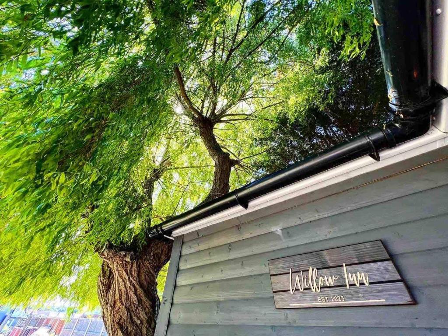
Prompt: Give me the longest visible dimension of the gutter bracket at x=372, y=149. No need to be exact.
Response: 113 millimetres.

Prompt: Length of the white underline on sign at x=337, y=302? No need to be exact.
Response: 376 millimetres.

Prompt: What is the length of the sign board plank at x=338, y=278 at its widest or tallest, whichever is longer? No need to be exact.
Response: 550 millimetres.

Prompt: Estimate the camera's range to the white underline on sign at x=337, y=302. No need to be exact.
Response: 1087 millimetres.

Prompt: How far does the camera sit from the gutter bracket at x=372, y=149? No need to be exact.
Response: 1056 millimetres.

